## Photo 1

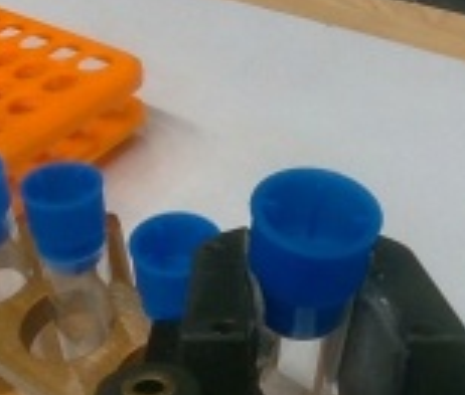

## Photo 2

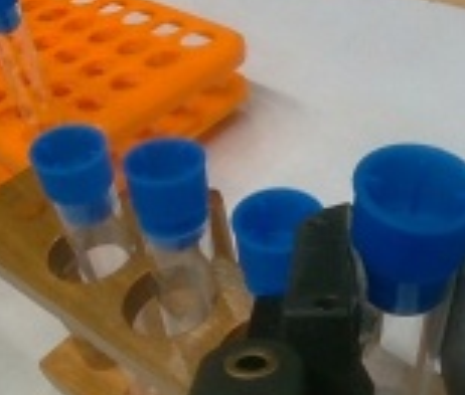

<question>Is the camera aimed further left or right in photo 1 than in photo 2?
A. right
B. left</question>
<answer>A. right</answer>
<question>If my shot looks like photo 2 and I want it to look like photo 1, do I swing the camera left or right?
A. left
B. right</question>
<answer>B. right</answer>
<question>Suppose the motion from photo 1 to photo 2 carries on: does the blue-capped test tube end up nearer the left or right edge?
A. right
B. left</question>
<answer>A. right</answer>
